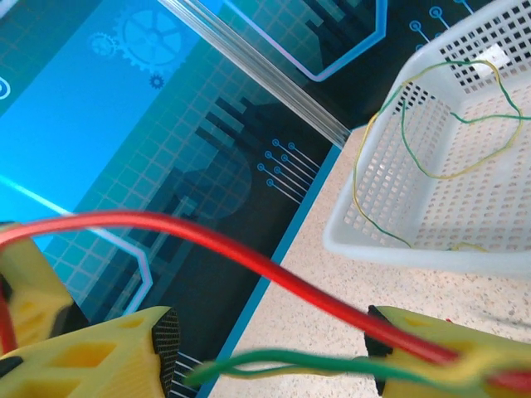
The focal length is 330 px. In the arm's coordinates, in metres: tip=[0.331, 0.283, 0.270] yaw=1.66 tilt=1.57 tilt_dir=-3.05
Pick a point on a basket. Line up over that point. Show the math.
Basket: at (479, 207)
Spot straight below the gripper: below the image
Gap right in the image ≈ 0.076 m
Gap up in the image ≈ 0.255 m
Image right, in the arm's axes = (cos(yaw), sin(yaw)) = (cos(1.66), sin(1.66)) = (-0.089, 0.996)
Image up, in the arm's axes = (-sin(yaw), cos(yaw)) = (-0.996, -0.089)
Move = gap right × image right + gap up × image up = 0.076 × (-0.089, 0.996) + 0.255 × (-0.996, -0.089) = (-0.261, 0.053) m
Target = tip + move = (0.331, 0.283) + (-0.261, 0.053) = (0.070, 0.336) m
Distance to move = √((-0.261)² + 0.053²) = 0.266 m
Lined up before the move (within 0.02 m)? 0.266 ≥ 0.02, so no
